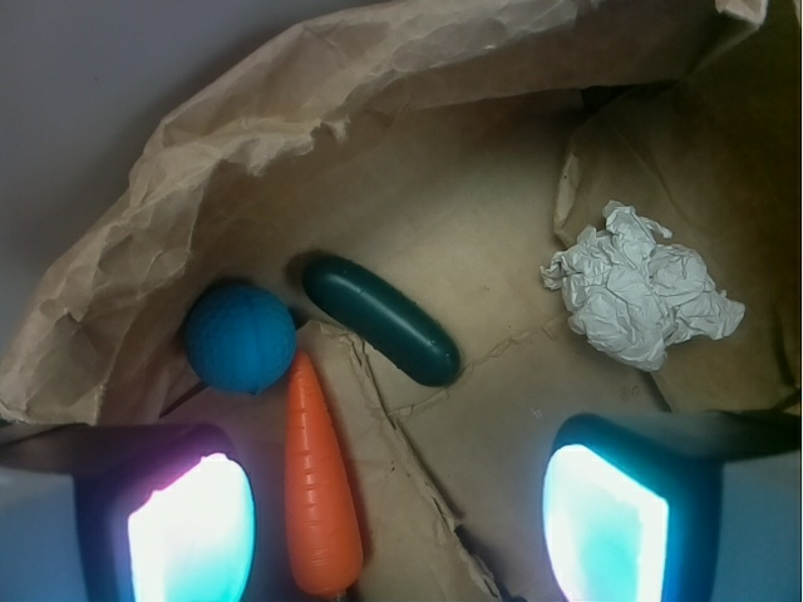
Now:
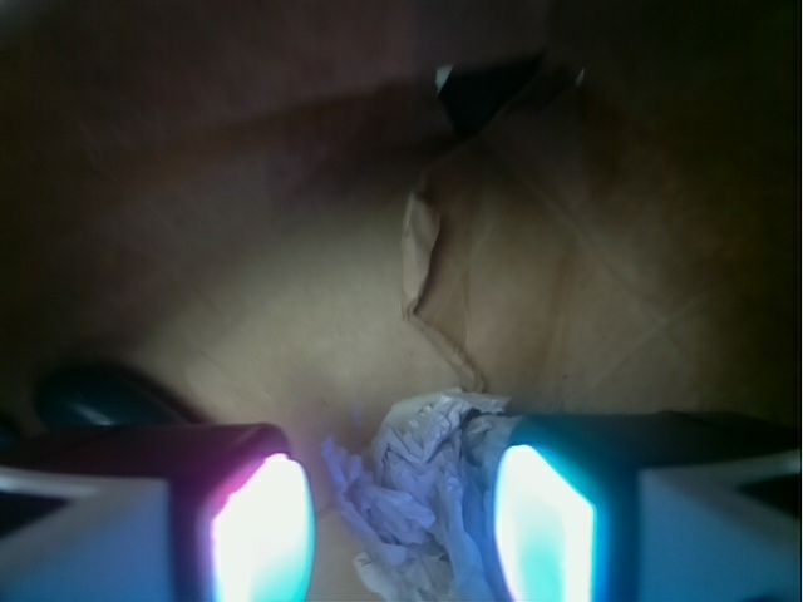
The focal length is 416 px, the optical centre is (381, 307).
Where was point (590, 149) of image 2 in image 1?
[674, 130]
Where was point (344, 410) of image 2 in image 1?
[500, 293]
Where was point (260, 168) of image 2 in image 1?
[457, 126]
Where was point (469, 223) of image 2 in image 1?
[591, 173]
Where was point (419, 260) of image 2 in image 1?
[569, 194]
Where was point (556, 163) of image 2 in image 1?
[651, 136]
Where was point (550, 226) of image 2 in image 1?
[642, 178]
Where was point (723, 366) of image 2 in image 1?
[742, 275]
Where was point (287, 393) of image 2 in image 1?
[461, 281]
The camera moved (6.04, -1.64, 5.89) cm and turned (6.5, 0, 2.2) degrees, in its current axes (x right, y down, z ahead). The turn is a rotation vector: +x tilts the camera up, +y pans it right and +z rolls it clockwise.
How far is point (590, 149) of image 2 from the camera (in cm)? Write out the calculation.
In image 1: (674, 130)
Lens distortion: too large to triangulate
Estimated depth ≈ 10.2 cm
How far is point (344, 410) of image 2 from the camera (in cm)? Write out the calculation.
In image 1: (500, 293)
Lens distortion: small
Without the rotation = (500, 293) rotated by (-6.5, 0, -2.2) degrees = (501, 336)
Shift in x = 501 - 344 = 157 px
Pixels from centre = 501 - 381 = 120 px
Depth = (focal length × move right - pixels from centre × move ahead) / shift = (416 × 6.04 - 120 × 5.89) / 157 = (2512.64 - 706.8) / 157 = 1805.84 / 157 = 11.5 cm
